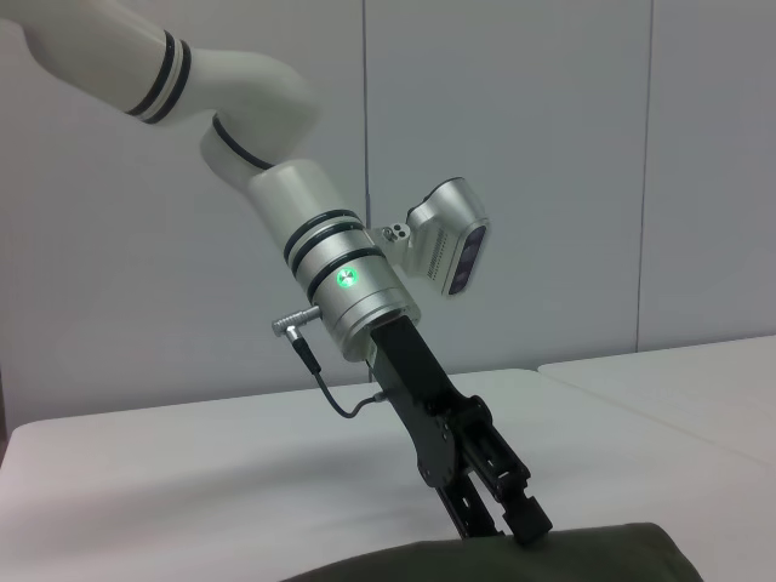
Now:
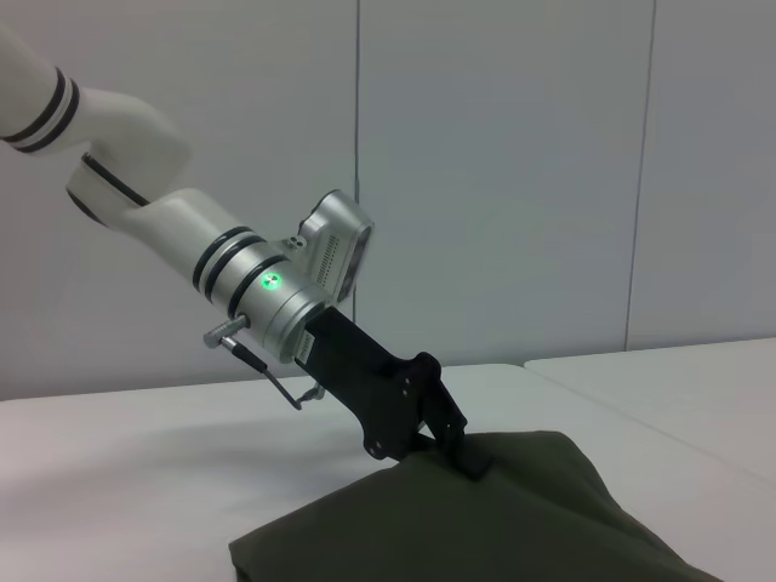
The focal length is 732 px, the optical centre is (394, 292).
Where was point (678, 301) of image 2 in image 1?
[685, 300]
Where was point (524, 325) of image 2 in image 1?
[535, 329]
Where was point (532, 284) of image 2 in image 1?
[542, 288]
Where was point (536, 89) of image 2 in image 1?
[539, 98]
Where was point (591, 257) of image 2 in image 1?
[598, 260]
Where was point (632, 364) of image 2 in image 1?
[643, 364]
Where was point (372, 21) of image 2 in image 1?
[378, 38]
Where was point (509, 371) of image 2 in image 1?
[523, 374]
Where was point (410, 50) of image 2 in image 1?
[415, 64]
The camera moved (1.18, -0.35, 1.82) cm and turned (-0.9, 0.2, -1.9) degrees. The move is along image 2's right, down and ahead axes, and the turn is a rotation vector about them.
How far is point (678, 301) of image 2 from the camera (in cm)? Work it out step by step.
In image 1: (685, 300)
Lens distortion: small
Without the rotation = (685, 300) rotated by (0.9, -0.2, 1.9) degrees = (682, 298)
Disparity in x = 682 - 678 = 4 px, too small to triangulate
Depth: about 103.0 cm
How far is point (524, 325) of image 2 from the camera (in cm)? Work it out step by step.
In image 1: (535, 329)
Lens distortion: small
Without the rotation = (535, 329) rotated by (0.9, -0.2, 1.9) degrees = (531, 322)
Disparity in x = 531 - 524 = 7 px, too small to triangulate
Depth: about 95.1 cm
